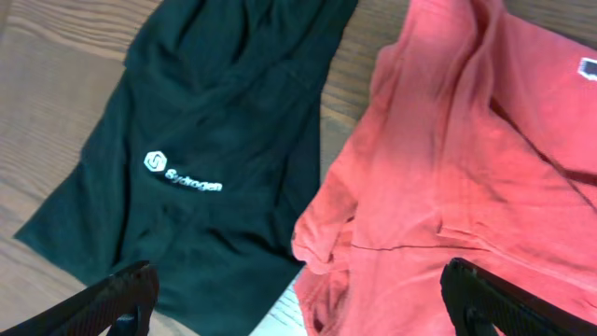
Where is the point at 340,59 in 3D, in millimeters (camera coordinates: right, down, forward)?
(35, -97, 268)

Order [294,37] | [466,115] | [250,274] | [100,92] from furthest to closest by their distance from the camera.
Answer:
1. [100,92]
2. [250,274]
3. [294,37]
4. [466,115]

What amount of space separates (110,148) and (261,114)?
0.611ft

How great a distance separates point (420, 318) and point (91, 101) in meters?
0.403

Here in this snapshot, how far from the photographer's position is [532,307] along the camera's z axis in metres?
0.067

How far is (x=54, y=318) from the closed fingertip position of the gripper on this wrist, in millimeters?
60

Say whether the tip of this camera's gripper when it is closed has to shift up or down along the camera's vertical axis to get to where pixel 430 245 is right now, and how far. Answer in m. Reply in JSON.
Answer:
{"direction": "down", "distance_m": 0.023}

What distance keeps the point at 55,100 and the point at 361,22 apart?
0.369m

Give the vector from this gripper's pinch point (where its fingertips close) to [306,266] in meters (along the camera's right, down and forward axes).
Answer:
(0.006, 0.053, 0.172)

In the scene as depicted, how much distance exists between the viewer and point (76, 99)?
0.356 metres

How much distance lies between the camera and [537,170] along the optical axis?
208 mm

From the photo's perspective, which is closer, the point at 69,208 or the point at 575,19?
the point at 575,19

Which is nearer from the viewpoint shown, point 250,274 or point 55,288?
point 250,274

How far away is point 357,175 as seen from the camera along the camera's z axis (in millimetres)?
239

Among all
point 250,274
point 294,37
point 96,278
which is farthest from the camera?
point 96,278

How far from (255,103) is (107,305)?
0.701 feet

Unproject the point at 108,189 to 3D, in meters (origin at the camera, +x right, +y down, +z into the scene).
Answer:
(-0.209, 0.023, 0.327)

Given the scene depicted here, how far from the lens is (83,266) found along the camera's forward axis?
32.1 centimetres

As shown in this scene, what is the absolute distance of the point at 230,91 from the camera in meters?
0.260

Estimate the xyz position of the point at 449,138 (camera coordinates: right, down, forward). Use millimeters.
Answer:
(106, -21, 216)

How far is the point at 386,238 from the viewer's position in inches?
8.94

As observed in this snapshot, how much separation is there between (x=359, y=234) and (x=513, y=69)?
16.8 cm

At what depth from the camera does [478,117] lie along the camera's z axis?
0.699 ft

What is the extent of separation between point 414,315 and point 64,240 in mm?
361

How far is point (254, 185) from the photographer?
27.4cm

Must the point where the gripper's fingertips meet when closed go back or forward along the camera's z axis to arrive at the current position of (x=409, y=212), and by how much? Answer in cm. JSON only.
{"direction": "forward", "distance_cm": 12.6}

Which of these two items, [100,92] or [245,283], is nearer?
[245,283]
